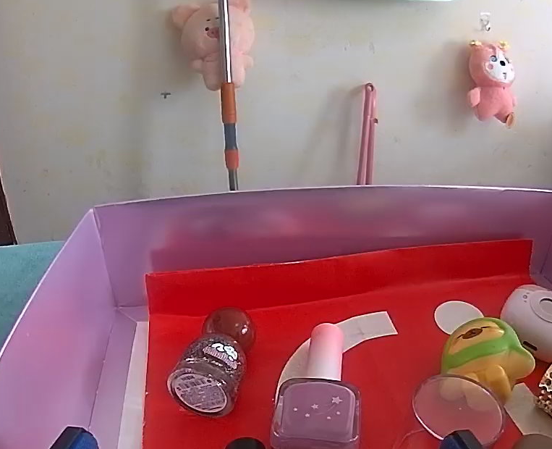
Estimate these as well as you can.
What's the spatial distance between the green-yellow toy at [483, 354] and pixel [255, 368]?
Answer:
It's about 108 millimetres.
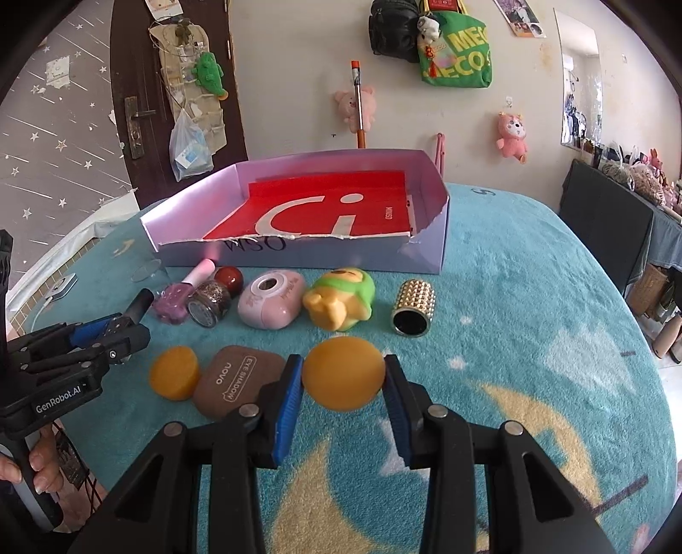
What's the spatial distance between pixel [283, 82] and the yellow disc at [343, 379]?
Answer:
It's about 1460 millimetres.
